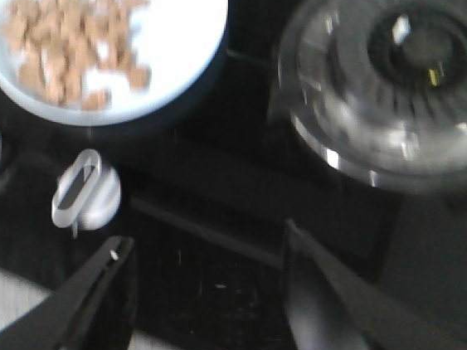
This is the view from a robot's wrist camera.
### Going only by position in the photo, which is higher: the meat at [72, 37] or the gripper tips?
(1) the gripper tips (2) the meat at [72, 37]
2

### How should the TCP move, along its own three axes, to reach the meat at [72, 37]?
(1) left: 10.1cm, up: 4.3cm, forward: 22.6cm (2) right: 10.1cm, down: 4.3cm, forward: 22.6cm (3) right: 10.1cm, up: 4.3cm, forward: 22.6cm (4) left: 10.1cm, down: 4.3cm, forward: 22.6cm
1

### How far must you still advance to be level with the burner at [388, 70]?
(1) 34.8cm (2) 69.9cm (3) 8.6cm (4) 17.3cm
4

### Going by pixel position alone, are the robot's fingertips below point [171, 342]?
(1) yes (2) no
2

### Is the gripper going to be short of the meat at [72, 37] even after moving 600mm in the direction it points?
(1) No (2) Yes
1

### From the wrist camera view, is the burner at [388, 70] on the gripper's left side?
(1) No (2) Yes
1

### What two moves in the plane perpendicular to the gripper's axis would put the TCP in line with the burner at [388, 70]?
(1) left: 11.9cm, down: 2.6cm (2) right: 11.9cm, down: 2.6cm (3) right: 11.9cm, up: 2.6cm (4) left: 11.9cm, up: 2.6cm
3

